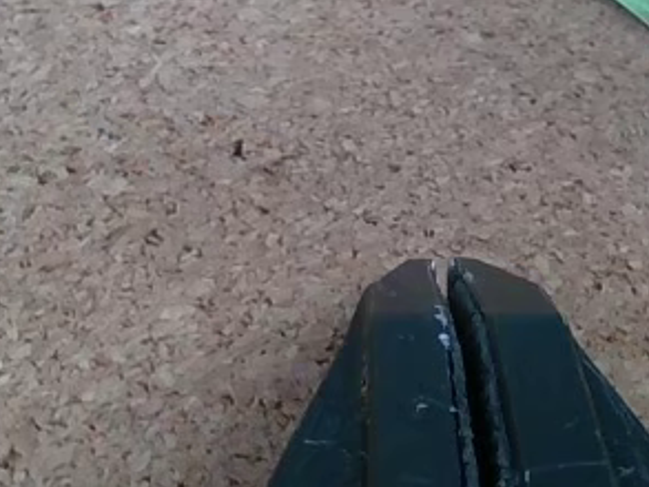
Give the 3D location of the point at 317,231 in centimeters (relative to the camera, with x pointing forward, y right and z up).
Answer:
(11.5, -0.1, 0.2)

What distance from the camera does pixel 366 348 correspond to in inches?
3.25

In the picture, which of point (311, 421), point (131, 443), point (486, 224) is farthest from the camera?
point (486, 224)

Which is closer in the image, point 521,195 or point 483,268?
point 483,268

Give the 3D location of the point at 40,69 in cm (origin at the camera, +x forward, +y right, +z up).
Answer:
(13.1, -4.2, 2.6)

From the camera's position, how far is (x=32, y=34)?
13.5 cm

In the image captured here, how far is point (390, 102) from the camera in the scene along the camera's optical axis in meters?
0.131

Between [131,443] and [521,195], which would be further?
[521,195]

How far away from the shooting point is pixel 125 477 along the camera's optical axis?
93 mm

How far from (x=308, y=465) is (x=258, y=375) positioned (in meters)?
0.033

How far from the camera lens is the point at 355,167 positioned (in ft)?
0.401

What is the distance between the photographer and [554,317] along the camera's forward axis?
8.3 cm

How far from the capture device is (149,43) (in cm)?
13.6

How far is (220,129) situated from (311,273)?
1.11 inches

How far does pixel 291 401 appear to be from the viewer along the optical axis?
100mm

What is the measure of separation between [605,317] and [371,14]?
65mm

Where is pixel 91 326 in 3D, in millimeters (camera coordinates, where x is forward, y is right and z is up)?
(104, -27, -10)

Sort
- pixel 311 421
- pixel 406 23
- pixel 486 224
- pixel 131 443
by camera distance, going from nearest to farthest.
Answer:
pixel 311 421, pixel 131 443, pixel 486 224, pixel 406 23

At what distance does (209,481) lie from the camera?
0.093 meters

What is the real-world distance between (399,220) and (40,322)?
0.047 metres

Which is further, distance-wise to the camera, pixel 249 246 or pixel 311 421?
pixel 249 246

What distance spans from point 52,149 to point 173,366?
39 mm

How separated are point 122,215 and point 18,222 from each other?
0.043ft
